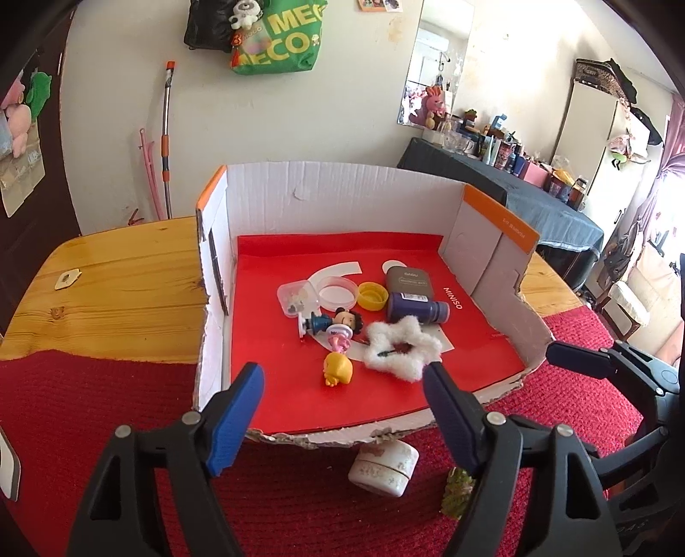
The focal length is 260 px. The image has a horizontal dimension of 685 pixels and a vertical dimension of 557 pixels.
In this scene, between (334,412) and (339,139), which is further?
(339,139)

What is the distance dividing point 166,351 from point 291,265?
156 mm

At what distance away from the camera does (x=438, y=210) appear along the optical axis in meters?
0.292

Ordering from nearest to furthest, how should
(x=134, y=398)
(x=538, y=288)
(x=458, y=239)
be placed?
(x=134, y=398)
(x=458, y=239)
(x=538, y=288)

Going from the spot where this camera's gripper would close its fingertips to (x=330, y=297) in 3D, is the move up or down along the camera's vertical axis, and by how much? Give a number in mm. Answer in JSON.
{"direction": "up", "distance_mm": 35}

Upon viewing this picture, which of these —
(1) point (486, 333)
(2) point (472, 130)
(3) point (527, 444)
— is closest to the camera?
(3) point (527, 444)

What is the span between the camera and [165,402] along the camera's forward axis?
0.493ft

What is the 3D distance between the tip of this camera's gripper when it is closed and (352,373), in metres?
0.067

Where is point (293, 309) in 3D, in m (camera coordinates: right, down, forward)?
(-0.042, 0.011, 0.225)

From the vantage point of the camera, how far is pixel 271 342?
205 millimetres

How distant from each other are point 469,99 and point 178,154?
4.841 ft

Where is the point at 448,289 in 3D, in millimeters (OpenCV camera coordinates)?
(123, -9, 287)

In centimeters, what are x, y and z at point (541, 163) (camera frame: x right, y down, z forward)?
(124.5, -83.8, 113.2)

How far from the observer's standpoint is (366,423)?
163 mm

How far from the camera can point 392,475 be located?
0.116 meters

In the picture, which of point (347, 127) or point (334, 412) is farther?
point (347, 127)

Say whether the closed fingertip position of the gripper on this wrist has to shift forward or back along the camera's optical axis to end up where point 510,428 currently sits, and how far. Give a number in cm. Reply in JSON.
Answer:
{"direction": "back", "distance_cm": 6.8}

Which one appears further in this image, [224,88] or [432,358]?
[224,88]

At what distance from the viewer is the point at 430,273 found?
302mm

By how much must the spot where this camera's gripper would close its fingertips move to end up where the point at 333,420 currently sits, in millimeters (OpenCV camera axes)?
(-6, 47, 31)

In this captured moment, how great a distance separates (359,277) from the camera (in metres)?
0.280

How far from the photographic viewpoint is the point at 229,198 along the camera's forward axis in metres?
0.228

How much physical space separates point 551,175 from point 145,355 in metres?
1.835

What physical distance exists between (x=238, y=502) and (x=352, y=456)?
82 mm

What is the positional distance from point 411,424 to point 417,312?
0.111 metres

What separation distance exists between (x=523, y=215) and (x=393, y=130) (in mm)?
711

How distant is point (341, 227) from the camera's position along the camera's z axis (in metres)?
0.286
